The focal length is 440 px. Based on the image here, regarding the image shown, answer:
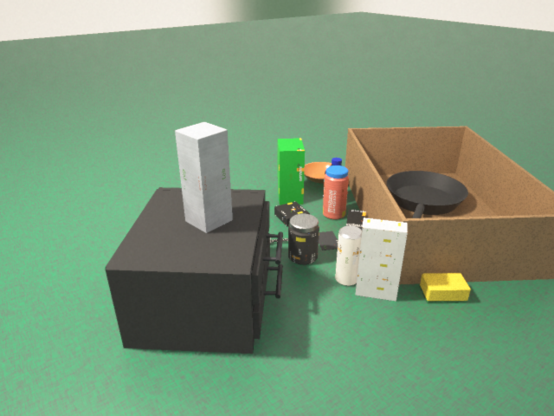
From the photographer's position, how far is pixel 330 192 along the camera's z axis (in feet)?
4.05

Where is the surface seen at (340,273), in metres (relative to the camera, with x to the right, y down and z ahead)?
(0.144, 0.148, 1.000)

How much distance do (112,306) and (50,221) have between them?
0.46 meters

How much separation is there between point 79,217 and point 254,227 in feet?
2.21

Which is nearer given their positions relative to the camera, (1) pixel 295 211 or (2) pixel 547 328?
(2) pixel 547 328

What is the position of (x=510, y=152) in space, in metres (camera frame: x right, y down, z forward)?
(0.908, -0.214, 1.721)

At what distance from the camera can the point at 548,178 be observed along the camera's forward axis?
1520mm

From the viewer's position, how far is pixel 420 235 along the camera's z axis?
0.95 meters

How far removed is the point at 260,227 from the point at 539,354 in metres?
0.58

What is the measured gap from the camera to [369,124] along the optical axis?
2030 mm

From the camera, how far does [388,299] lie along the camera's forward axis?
96.9 cm

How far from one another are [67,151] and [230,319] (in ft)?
4.19

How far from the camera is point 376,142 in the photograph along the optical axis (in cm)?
147.9

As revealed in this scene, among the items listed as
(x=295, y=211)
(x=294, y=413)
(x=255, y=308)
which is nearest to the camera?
(x=294, y=413)

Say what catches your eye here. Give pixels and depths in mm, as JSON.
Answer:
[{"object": "box", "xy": [381, 258], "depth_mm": 924}, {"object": "jar", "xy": [303, 239], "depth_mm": 1042}]

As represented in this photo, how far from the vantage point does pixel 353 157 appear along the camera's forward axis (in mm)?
1389

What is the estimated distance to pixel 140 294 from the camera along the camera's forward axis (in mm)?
782

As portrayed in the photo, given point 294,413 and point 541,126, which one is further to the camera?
point 541,126
